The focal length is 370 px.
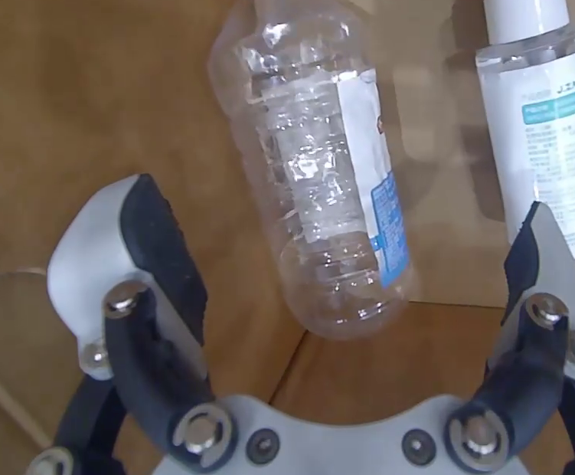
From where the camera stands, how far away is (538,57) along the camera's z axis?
4.56 inches

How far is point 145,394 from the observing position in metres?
0.073

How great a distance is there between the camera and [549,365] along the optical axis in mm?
69

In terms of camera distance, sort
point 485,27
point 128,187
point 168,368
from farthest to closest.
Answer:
point 485,27, point 128,187, point 168,368

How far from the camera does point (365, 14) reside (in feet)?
0.519

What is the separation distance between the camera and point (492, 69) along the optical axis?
129 millimetres

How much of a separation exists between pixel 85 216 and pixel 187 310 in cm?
3.5

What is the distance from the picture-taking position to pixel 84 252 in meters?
0.091

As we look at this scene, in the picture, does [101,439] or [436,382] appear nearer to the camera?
[101,439]

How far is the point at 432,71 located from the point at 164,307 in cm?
15.6

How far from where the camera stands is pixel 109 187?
105 millimetres

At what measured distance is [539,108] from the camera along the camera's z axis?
0.124m

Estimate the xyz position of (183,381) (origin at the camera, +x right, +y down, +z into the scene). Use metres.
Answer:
(-0.020, 0.027, 0.077)

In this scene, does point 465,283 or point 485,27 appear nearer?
point 485,27

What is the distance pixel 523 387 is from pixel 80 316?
94mm

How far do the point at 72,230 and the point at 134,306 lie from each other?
0.029 meters

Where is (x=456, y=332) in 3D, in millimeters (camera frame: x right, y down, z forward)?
(103, 59, 219)
